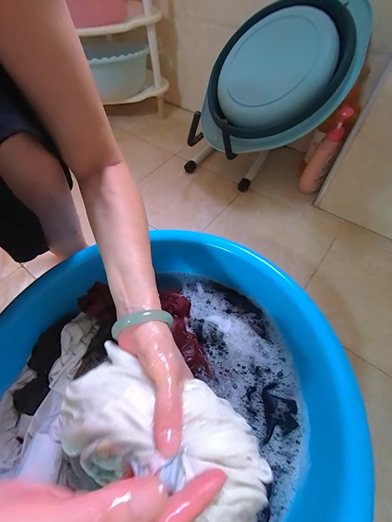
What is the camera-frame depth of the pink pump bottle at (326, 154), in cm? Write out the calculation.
Edge pixels: (349, 105), (303, 193)
Physical span across the line of sight ≈ 27.7 cm
Apparent span = sqrt((349 - 303)^2 + (193 - 105)^2) = 99 px
Focal length ≈ 230 px
Depth = focal length * physical span / apparent span = 230 * 27.7 / 99 = 64.4 cm
